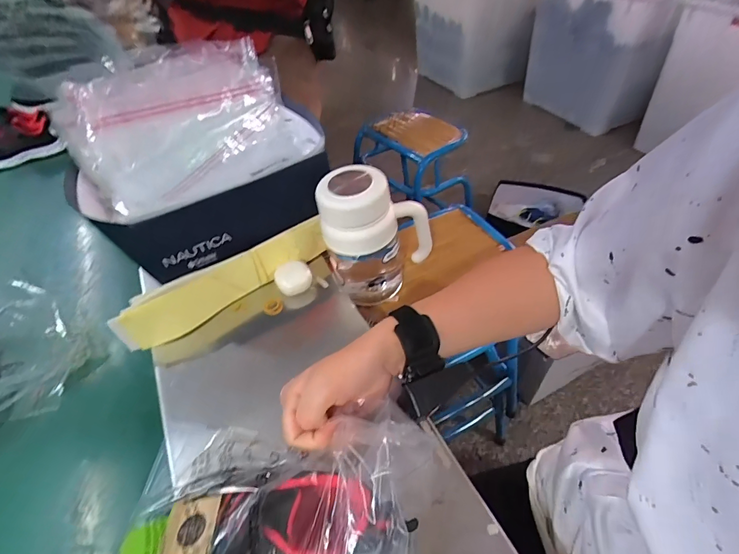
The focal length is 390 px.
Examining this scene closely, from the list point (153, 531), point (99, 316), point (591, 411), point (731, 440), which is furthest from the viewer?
point (591, 411)

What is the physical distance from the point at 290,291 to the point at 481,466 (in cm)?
77.8

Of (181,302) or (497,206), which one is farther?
(497,206)

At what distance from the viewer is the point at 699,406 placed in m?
0.24

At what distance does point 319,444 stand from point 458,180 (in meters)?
1.02

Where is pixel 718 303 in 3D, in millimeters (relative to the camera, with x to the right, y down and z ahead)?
(190, 15, 211)

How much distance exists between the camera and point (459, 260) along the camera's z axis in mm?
618

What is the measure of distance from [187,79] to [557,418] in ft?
3.74

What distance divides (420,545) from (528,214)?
1.36m

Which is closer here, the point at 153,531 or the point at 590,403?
the point at 153,531

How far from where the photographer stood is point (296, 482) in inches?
11.48

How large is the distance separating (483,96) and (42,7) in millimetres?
1809

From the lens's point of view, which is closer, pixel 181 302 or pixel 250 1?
pixel 181 302

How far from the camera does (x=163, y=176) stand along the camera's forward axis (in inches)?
22.94

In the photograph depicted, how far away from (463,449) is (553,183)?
1.30 metres

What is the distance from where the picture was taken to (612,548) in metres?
0.33

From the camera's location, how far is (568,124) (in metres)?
1.79

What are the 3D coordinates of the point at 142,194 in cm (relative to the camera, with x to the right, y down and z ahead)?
(-33.4, -12.1, 57.2)

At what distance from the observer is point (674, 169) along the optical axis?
0.24 metres

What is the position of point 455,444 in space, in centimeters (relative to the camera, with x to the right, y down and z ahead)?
(22.9, 44.4, 103.0)

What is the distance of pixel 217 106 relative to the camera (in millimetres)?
609

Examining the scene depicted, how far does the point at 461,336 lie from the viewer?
378 millimetres

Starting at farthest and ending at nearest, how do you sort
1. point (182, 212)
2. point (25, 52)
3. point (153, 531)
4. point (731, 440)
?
point (25, 52) > point (182, 212) > point (153, 531) > point (731, 440)
